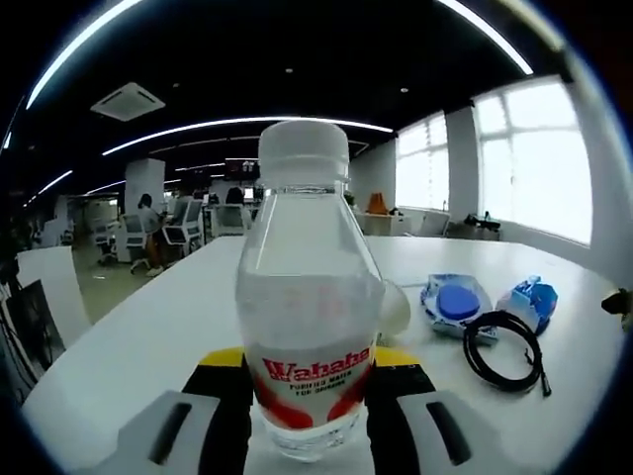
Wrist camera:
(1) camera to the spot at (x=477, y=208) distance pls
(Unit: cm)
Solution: 192.5 cm
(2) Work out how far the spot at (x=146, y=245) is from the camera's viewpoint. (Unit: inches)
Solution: 84.2 in
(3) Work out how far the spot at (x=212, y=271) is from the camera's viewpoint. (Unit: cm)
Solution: 47.7 cm
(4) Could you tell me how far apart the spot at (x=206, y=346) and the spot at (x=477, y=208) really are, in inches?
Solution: 109.3 in
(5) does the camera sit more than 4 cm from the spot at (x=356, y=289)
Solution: Yes
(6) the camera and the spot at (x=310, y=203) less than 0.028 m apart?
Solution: No
